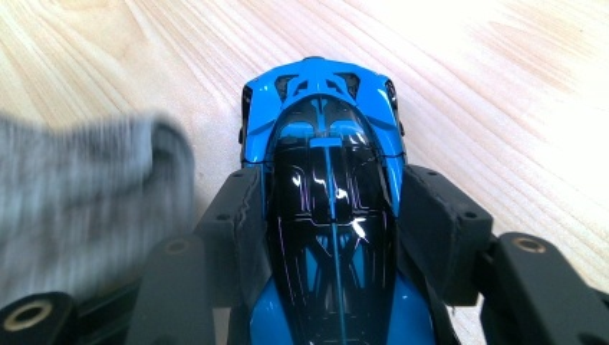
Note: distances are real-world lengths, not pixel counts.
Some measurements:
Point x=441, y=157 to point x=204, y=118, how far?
Roughly 118 mm in a straight line.
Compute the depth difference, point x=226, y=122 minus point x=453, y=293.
It's 87 mm farther away.
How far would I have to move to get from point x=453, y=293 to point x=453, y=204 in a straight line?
Around 20 mm.
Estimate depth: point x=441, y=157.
Estimated at 146 mm.
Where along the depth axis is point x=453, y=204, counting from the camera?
70 mm from the camera.
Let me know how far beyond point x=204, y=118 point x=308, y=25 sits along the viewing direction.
Point x=308, y=25 is farther by 31 mm.
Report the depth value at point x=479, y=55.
Around 175 mm.
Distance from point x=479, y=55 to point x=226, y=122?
Best guess: 145 mm.
